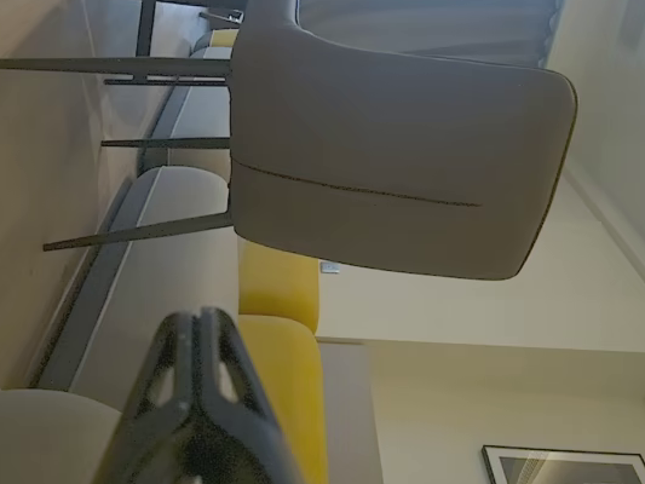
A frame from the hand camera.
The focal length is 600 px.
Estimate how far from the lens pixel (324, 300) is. Around 305 cm
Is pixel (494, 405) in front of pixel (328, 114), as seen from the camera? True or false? False
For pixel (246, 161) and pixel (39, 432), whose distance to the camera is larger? Pixel (246, 161)
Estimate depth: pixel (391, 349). Around 292 cm
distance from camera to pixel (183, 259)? Around 146 cm
